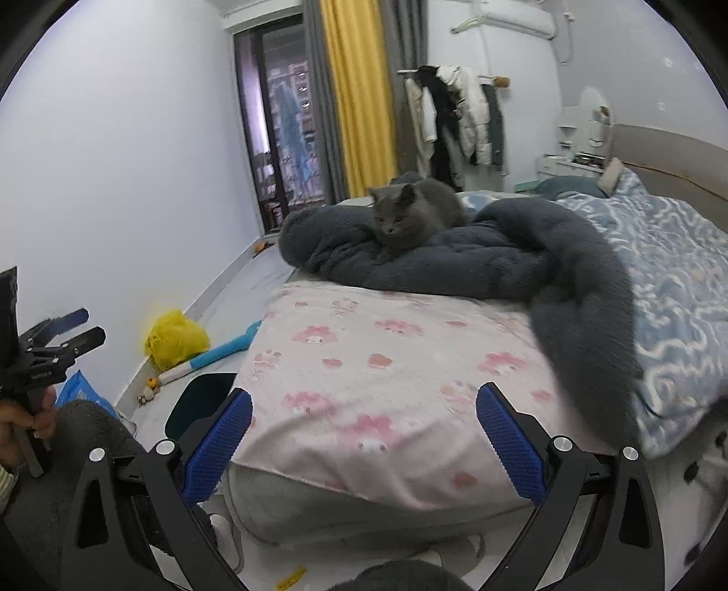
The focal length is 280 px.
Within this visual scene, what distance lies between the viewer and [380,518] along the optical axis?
0.287 meters

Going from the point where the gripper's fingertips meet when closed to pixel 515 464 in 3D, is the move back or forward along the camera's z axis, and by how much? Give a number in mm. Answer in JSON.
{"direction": "back", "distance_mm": 54}

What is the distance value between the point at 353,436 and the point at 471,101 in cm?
223.7

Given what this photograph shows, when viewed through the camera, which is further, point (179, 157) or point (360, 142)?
point (360, 142)

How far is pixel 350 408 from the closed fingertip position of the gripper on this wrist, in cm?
19.0

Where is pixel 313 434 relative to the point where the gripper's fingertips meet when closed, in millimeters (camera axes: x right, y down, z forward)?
(-57, 105, 157)

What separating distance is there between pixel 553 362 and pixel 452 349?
0.483 ft

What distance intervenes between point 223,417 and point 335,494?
258 millimetres

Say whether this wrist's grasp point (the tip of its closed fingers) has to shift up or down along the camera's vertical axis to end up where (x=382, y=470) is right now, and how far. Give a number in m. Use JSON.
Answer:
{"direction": "down", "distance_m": 0.138}

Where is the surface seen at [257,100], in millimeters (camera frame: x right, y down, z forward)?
(-1043, -2033, 2051)

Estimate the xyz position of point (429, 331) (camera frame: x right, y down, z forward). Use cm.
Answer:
(10.0, 3.6, 41.8)

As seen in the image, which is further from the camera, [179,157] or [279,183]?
[279,183]

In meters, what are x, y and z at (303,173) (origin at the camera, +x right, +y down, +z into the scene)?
(-0.732, -1.627, 3.088)

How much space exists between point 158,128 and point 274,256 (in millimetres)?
1375

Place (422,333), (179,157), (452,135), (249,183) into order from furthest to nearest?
(249,183)
(452,135)
(179,157)
(422,333)

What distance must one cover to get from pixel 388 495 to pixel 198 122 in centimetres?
218.6

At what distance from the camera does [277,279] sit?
5.774 feet

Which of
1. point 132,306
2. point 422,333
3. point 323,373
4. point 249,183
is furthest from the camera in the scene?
point 249,183

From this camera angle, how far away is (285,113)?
2.583 m

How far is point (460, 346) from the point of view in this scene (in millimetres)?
379

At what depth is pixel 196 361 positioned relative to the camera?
105.9 centimetres

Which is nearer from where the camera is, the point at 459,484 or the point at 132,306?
the point at 459,484

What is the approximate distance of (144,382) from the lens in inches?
37.64

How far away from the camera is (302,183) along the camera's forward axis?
312.6cm

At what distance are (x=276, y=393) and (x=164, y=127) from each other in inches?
66.60

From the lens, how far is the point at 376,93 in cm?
168.8

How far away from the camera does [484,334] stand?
1.290ft
